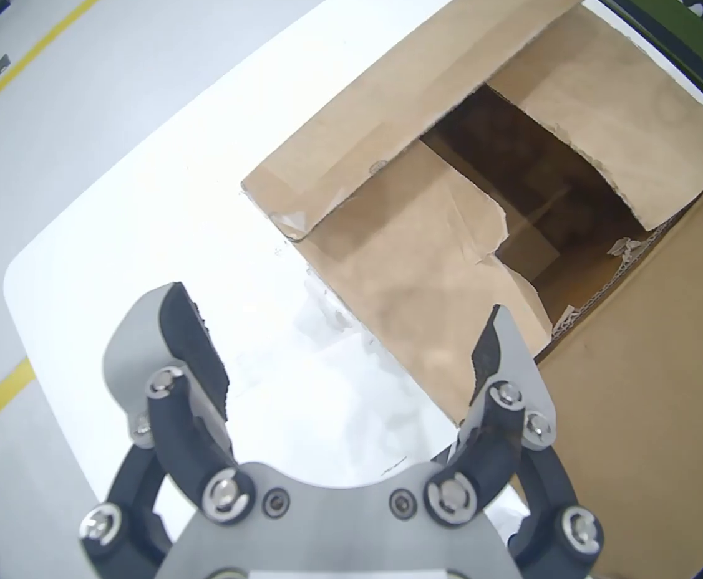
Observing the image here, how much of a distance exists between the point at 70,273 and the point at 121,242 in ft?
0.31

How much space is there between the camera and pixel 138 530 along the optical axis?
0.207 feet

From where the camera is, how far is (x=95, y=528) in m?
0.06

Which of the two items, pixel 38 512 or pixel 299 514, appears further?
pixel 38 512

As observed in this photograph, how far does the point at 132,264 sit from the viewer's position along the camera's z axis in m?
0.40

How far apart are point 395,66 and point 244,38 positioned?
1373 mm

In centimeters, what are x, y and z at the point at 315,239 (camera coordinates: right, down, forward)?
(-2.5, -3.5, 21.1)

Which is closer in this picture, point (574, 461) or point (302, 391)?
point (574, 461)

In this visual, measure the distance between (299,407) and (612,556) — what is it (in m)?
0.30

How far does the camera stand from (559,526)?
2.45 inches

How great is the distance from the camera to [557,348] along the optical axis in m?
0.19

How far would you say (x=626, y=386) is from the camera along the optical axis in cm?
16.0

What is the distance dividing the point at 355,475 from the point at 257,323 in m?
0.22

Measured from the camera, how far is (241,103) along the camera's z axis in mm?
422

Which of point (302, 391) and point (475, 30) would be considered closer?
point (475, 30)

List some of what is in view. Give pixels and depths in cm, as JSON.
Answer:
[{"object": "cardboard box", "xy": [640, 397], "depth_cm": 15.4}, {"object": "white counter", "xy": [142, 209], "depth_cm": 41.4}]

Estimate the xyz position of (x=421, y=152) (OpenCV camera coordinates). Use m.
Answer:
(0.050, -0.098, 0.213)

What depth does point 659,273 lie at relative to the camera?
18.5cm
